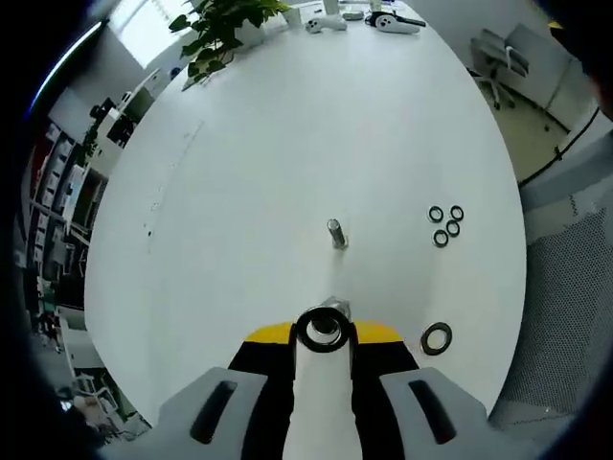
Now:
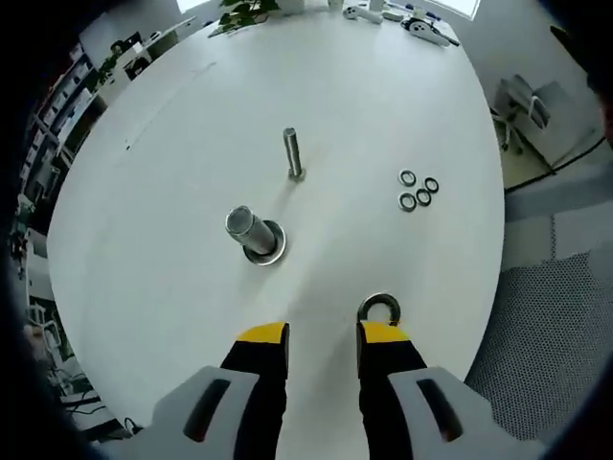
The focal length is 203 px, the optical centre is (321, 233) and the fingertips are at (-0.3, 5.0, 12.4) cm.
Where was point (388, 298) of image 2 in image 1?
[441, 325]
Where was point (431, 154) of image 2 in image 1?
[445, 171]
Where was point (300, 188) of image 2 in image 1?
[347, 254]
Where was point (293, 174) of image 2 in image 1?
[338, 246]
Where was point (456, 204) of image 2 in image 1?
[481, 225]
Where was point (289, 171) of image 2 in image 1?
[333, 244]
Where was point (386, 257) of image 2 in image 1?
[433, 293]
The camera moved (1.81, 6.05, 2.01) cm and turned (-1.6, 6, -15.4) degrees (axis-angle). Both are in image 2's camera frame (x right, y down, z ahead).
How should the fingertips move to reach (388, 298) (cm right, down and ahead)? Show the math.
Match in image 1: (441, 325)
Lens distortion: too large to triangulate
Depth ≈ 15.6 cm
Right of the camera ≈ 5.5 cm
Down from the camera ≈ 5.4 cm
From the fingertips = (right, down, depth) - fingertips = (5.5, 5.4, 15.6) - (-0.3, 5.0, 12.4) = (5.8, 0.4, 3.2) cm
Between the fingers? no
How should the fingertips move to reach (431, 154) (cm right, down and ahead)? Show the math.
Match in image 1: (445, 171)
Lens distortion: too large to triangulate
Depth ≈ 19.6 cm
Right of the camera ≈ 12.7 cm
Down from the camera ≈ -9.1 cm
From the fingertips = (right, down, depth) - fingertips = (12.7, -9.1, 19.6) - (-0.3, 5.0, 12.4) = (13.0, -14.1, 7.2) cm
Between the fingers? no
